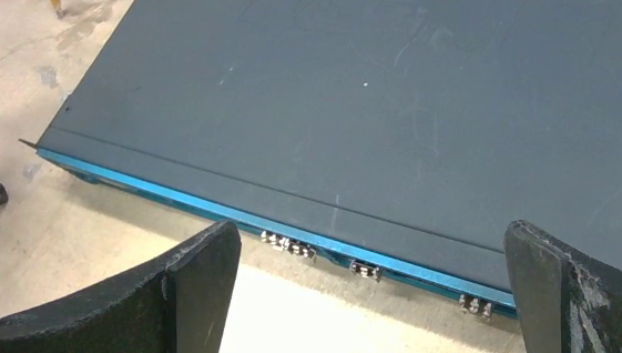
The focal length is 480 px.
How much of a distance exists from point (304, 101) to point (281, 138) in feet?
0.082

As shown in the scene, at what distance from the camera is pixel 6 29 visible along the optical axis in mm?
497

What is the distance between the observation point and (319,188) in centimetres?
24.6

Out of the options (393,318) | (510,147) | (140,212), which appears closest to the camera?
(510,147)

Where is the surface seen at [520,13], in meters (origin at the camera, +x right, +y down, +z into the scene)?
(0.112, -0.087, 0.245)

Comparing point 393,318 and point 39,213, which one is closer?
point 393,318

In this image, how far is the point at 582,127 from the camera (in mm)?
207

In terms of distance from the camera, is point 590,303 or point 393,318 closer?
point 590,303

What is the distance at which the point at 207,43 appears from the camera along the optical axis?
32.2 centimetres

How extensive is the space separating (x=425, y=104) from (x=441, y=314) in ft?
0.353

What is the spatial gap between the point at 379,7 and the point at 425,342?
190 mm

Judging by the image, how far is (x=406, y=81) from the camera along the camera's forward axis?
254mm

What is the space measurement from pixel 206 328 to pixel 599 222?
6.34 inches

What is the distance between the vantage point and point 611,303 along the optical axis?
78 millimetres

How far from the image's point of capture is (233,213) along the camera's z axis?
0.259 m

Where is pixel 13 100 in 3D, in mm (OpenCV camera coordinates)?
(-248, -64, 442)

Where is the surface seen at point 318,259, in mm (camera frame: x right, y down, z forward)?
(5, 47, 276)

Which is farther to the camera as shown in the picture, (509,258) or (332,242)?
(332,242)

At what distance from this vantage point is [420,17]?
0.883 feet

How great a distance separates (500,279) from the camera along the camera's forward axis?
0.195m

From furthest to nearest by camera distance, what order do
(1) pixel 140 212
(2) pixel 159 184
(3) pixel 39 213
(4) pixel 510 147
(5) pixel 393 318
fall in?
1. (3) pixel 39 213
2. (1) pixel 140 212
3. (2) pixel 159 184
4. (5) pixel 393 318
5. (4) pixel 510 147

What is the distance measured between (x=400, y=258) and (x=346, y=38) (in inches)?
5.38

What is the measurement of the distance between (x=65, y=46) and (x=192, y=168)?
25.0cm
